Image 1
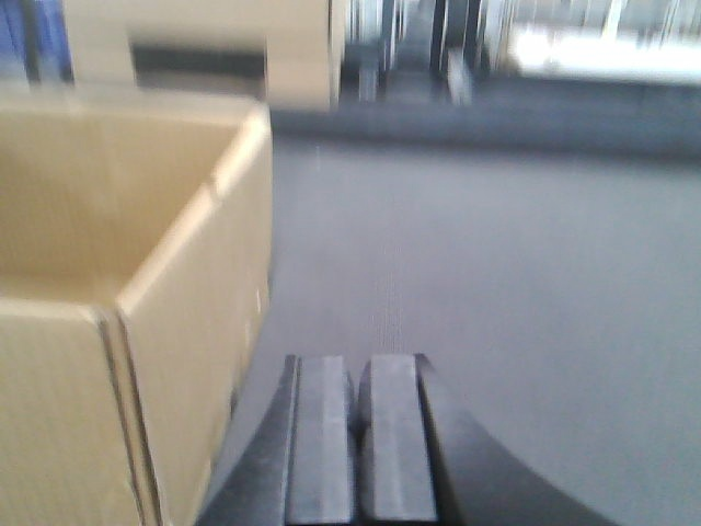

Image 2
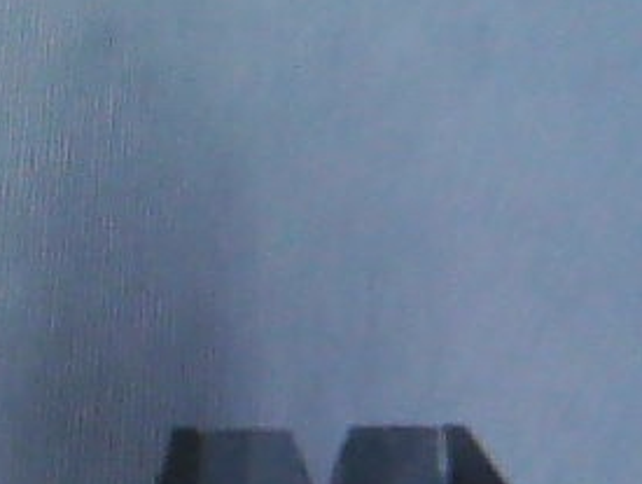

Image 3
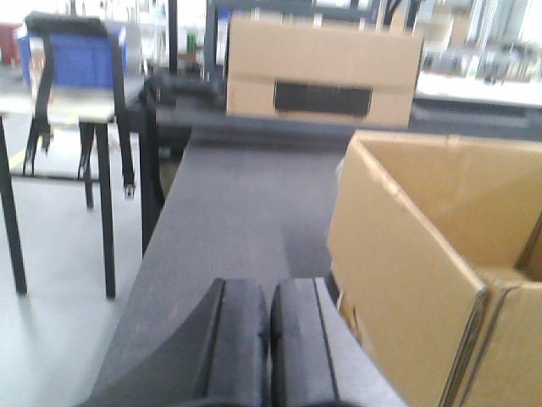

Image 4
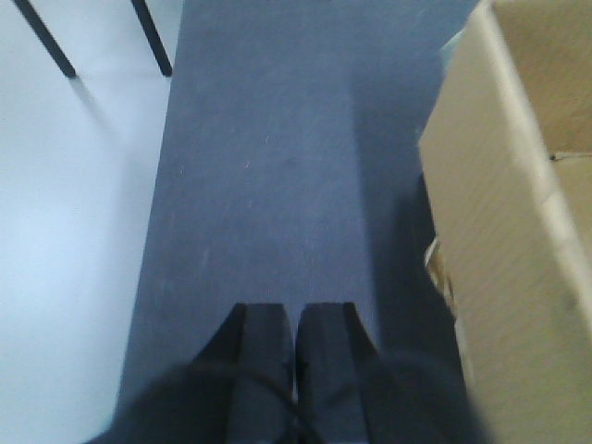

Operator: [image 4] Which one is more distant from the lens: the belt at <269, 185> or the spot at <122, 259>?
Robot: the spot at <122, 259>
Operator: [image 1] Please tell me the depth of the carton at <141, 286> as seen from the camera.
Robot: ~0.230 m
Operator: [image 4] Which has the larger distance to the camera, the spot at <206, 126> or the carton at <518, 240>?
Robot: the spot at <206, 126>
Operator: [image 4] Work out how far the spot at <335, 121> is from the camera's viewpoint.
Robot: ~0.506 m
